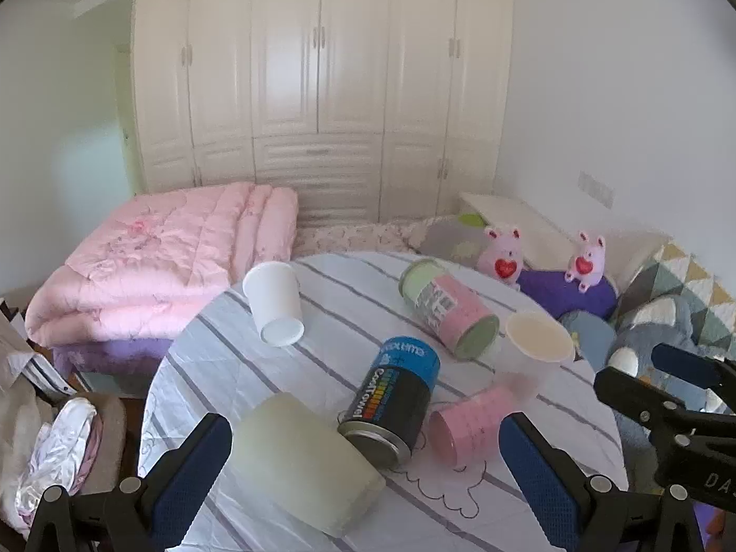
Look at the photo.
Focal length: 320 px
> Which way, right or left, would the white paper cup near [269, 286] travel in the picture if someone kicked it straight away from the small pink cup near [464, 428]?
left
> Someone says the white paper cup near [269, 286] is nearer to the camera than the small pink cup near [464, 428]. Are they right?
no
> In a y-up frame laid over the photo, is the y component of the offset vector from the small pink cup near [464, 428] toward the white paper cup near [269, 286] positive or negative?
positive
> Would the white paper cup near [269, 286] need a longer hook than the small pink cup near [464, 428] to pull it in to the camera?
yes
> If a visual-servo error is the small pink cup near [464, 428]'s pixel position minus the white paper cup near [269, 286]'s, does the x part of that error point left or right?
right
